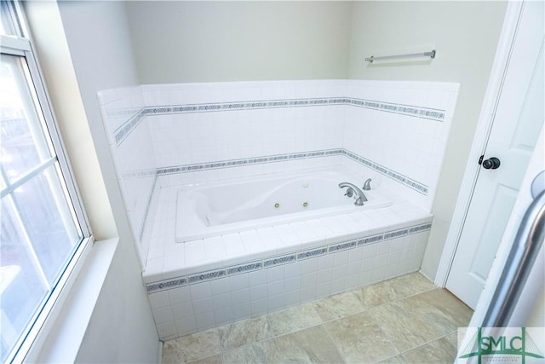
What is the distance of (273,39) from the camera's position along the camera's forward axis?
2.13 m

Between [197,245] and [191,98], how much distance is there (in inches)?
47.5

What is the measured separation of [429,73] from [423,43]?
0.62 feet

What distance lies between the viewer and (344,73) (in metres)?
2.40

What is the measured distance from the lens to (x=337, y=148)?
104 inches

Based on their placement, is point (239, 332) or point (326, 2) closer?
point (239, 332)

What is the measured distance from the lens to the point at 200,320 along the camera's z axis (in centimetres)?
148

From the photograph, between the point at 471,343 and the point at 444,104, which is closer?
the point at 471,343

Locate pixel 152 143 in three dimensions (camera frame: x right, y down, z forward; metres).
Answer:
(-0.96, -0.31, 2.13)

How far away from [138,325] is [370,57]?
2246 millimetres

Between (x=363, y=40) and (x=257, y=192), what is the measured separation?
60.5 inches

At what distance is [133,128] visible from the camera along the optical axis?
153 cm

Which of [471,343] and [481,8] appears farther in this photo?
[481,8]

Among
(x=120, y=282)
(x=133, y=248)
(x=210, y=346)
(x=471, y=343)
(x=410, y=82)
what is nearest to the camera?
(x=471, y=343)

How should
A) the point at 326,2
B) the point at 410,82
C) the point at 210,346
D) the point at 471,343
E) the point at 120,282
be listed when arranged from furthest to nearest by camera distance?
1. the point at 326,2
2. the point at 410,82
3. the point at 210,346
4. the point at 120,282
5. the point at 471,343

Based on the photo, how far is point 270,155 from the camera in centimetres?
245

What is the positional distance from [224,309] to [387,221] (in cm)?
113

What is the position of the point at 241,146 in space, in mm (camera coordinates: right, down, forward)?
(-275, -317, 2344)

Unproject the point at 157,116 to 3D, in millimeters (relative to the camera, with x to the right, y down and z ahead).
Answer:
(-897, -514, 2074)

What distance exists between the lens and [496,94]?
1.32 meters

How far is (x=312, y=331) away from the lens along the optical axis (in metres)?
1.50

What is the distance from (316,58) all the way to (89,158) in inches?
77.7

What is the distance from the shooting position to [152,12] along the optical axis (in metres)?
1.83
